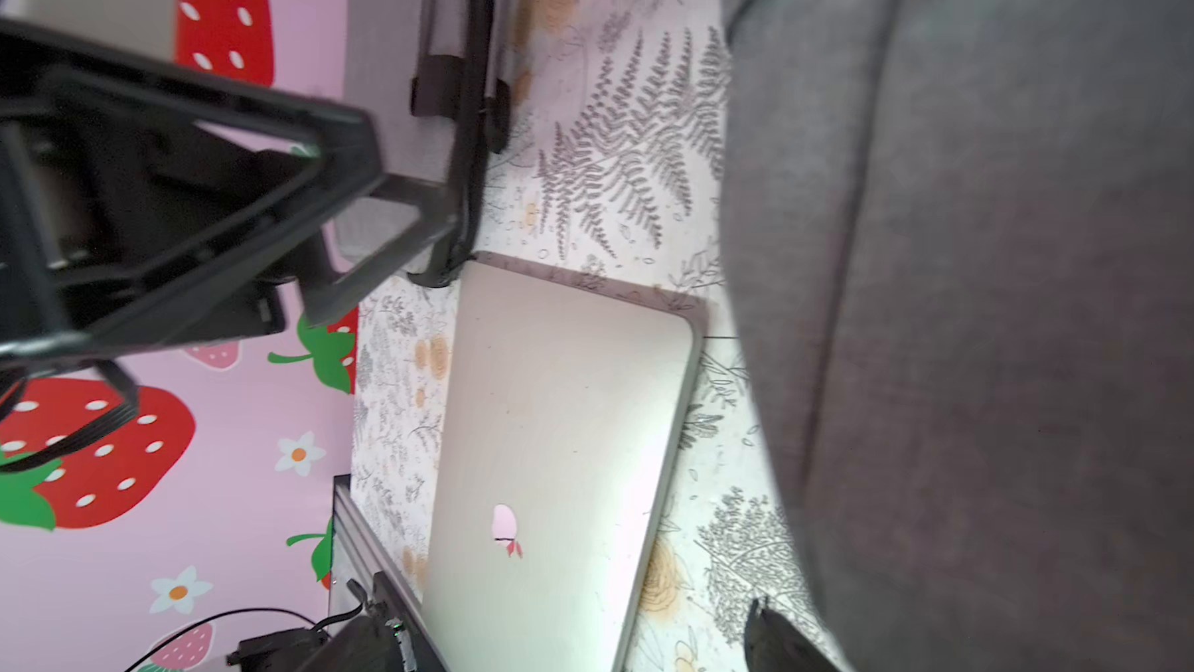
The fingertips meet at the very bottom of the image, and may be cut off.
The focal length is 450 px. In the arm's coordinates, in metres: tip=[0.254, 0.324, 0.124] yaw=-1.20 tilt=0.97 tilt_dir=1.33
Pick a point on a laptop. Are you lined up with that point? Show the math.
Laptop: at (555, 447)
Where the gripper would land if lowered vertically: (795, 544)
Error right in the picture: about -0.127 m
Error up in the picture: about 0.026 m
Picture right, in the arm's axes = (cos(yaw), sin(yaw)) = (cos(-1.20), sin(-1.20)) = (0.362, -0.932)
Picture up, in the arm's axes = (-sin(yaw), cos(yaw)) = (0.932, 0.362)
Move = error right * picture right + error up * picture up = -0.127 * (0.362, -0.932) + 0.026 * (0.932, 0.362) = (-0.022, 0.128) m
Goal = tip + move = (0.254, 0.324) + (-0.022, 0.128) = (0.232, 0.452) m
Length of the move = sqrt((-0.022)^2 + 0.128^2) = 0.130 m
Lined up (within 0.02 m)? 0.130 >= 0.02, so no
